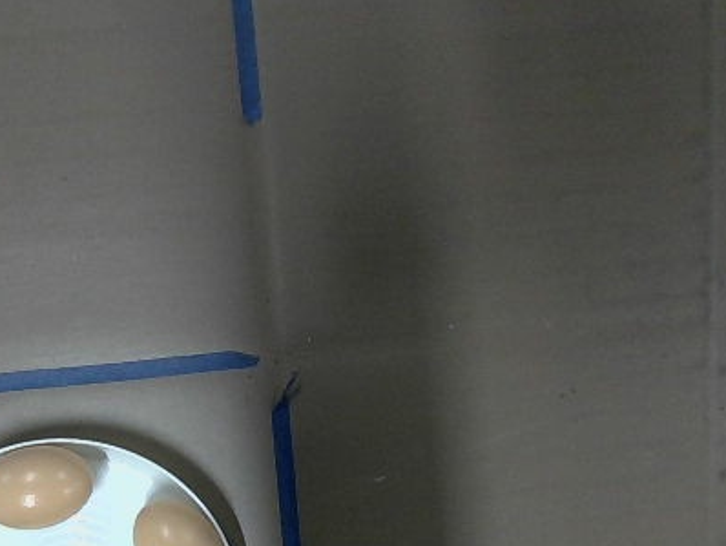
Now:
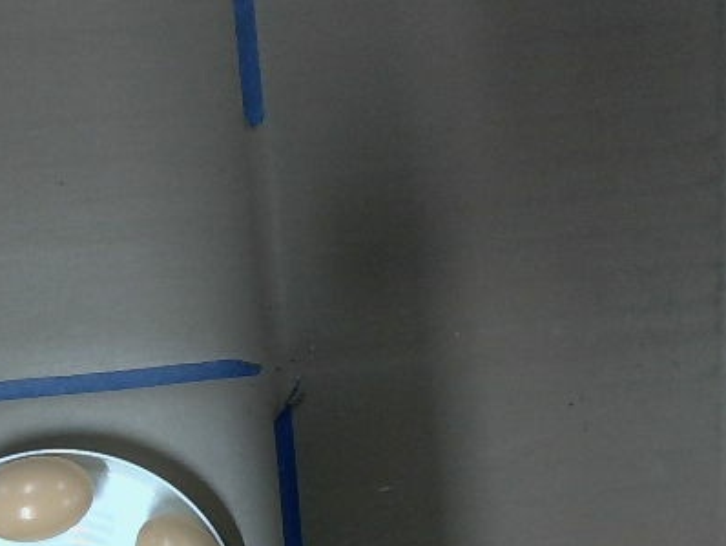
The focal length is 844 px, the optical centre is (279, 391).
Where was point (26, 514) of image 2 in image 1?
[28, 501]
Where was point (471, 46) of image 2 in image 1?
[464, 45]
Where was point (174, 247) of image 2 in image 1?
[174, 241]
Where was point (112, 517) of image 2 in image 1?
[111, 506]
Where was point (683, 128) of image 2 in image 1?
[670, 125]
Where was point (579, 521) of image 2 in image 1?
[570, 510]
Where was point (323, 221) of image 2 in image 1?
[320, 216]
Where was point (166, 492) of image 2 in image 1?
[165, 479]
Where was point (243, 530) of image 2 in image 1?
[241, 519]
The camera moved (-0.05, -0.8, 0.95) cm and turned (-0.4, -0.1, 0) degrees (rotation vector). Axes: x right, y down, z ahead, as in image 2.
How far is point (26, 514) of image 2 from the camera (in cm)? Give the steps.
Same point in image 1: (28, 501)
Lens distortion: small
With the camera's turn undone = (28, 501) rotated by (0.4, 0.1, 0) degrees = (30, 495)
Shift in y = 495 - 514 = -19 px
Pixels from centre = 495 - 391 = 104 px
Depth = (focal length * move down - pixels from centre * move ahead) / shift = (844 * (-0.8) - 104 * 0.95) / (-19) = (-675.2 - 98.8) / (-19) = -774 / (-19) = 40.7 cm
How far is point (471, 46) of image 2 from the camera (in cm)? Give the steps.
Same point in image 1: (464, 45)
Lens distortion: small
With the camera's turn undone = (464, 45) rotated by (0.4, 0.1, 0) degrees = (466, 38)
Shift in y = 38 - 46 = -8 px, too small to triangulate
Estimated depth ~ 40.6 cm
